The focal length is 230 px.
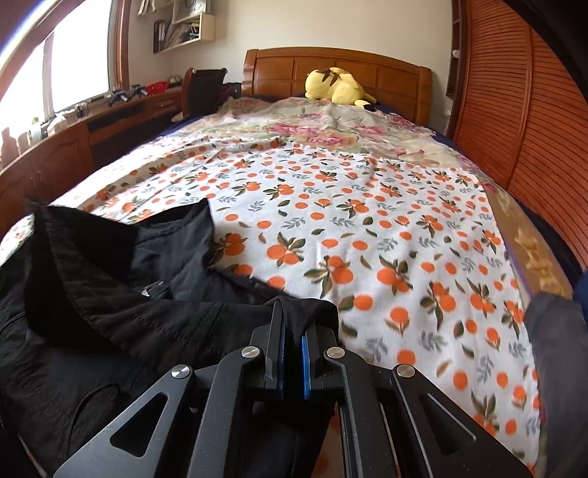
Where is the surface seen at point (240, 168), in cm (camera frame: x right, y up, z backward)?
(-11.9, 18.3, -48.8)

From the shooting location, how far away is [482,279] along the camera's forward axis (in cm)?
24.2

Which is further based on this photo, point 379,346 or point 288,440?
point 379,346

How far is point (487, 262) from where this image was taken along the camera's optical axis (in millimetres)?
265

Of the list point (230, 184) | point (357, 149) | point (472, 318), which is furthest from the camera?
point (357, 149)

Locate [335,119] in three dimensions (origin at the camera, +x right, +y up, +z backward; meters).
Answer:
(0.215, 0.655, -1.011)

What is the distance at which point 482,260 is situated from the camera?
0.885 ft

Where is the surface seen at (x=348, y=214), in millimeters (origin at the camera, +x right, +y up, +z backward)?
(87, 53, -347)

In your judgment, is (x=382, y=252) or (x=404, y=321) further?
(x=382, y=252)

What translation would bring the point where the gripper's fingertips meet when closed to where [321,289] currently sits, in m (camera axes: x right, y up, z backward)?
(0.028, -0.006, -0.105)

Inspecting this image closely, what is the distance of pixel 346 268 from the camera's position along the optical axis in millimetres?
259

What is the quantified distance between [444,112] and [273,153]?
5.302 ft

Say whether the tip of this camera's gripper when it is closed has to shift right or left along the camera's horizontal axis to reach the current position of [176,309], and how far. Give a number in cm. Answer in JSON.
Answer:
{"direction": "left", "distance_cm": 9.5}

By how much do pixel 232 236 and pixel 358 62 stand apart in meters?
1.674

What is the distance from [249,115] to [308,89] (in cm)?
46.4

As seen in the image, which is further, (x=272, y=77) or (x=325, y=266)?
(x=272, y=77)

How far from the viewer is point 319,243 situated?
292 mm

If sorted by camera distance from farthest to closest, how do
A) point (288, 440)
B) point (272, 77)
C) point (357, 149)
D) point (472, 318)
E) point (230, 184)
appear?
point (272, 77) → point (357, 149) → point (230, 184) → point (472, 318) → point (288, 440)

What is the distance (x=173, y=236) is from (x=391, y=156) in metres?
0.625

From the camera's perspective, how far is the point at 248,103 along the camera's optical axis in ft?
4.111

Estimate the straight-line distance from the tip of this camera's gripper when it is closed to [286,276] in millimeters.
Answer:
118

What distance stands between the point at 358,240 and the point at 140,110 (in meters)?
1.619

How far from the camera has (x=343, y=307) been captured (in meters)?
0.218

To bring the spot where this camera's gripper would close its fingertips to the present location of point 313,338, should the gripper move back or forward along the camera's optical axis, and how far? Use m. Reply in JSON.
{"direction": "back", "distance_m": 0.044}

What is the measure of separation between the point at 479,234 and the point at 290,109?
119.9 cm

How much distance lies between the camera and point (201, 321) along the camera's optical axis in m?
0.155

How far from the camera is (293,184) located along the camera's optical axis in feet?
1.388
